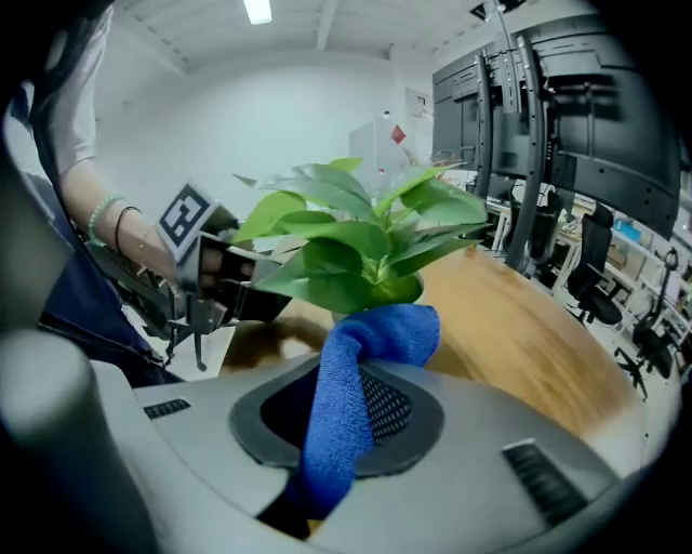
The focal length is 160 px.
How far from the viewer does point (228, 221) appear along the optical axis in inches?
5.85

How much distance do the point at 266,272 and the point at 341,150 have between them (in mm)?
2090

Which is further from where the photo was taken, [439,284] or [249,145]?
[249,145]

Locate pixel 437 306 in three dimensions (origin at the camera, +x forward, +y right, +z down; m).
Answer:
(0.232, 0.147, 0.048)

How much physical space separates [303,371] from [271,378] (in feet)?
0.057

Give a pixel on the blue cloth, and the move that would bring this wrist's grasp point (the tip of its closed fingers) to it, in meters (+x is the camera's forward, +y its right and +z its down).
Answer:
(373, 341), offset (-0.001, 0.028, -0.008)

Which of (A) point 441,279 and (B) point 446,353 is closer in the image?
(B) point 446,353

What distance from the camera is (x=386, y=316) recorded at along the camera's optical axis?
0.379ft

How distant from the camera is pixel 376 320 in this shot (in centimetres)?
11.2

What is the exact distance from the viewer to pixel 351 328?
0.105m

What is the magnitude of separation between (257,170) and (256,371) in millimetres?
2216

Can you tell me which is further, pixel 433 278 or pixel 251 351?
pixel 433 278

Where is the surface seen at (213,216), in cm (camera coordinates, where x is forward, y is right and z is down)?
(11.9, -11.6, -5.3)

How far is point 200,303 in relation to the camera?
129 millimetres

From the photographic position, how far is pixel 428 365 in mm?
155

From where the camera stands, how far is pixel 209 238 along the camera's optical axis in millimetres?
114

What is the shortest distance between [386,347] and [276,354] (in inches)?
5.44

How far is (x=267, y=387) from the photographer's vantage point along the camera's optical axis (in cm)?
6.0
